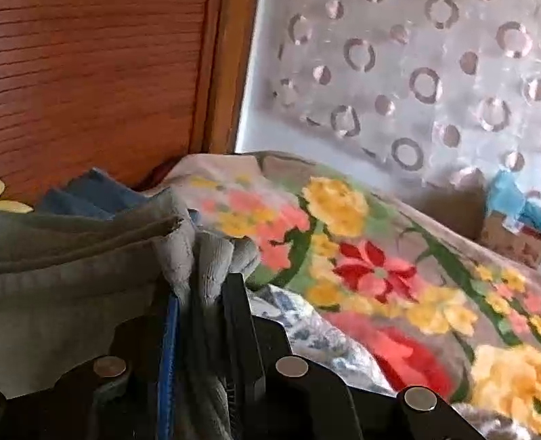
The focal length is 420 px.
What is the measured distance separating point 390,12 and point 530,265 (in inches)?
45.66

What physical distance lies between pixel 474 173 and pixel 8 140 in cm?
168.5

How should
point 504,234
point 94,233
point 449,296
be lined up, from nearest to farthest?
point 94,233, point 449,296, point 504,234

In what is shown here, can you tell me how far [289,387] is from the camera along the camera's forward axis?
0.239 ft

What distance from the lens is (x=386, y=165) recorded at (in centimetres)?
187.7

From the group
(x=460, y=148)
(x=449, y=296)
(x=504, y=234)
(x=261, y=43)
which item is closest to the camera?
(x=449, y=296)

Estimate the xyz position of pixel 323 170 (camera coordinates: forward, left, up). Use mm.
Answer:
(1183, -152, 136)

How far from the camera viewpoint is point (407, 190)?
185.7cm

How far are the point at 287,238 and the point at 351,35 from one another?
4.107ft

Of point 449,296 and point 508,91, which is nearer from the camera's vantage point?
point 449,296

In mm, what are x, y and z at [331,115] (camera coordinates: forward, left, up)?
(1945, -296, 483)

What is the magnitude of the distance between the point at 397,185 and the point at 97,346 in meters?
1.875

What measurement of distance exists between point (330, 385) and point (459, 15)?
5.834ft

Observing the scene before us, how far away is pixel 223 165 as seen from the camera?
3.410 feet

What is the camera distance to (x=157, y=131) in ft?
3.379

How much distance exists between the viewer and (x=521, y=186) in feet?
5.105

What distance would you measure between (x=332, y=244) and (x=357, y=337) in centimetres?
26.1

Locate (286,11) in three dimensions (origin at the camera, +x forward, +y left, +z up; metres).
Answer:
(1.860, -0.107, 0.987)

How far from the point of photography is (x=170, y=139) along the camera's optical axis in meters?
1.083

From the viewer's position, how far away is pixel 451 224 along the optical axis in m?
1.779

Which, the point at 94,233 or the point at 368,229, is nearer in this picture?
the point at 94,233

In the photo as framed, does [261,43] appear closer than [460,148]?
No

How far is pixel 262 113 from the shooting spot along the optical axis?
7.078 ft
